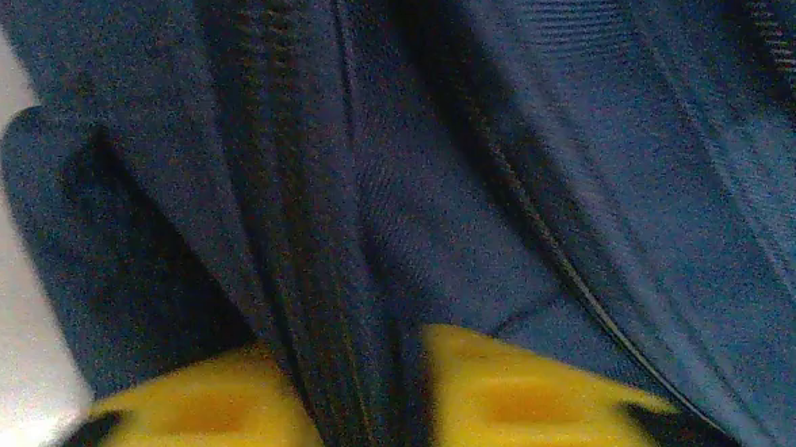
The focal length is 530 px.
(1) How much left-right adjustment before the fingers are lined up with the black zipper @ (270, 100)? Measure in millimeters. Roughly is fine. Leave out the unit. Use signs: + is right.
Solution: -12
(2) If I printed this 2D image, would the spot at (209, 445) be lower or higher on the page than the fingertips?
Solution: lower
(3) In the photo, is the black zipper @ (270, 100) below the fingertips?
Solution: no
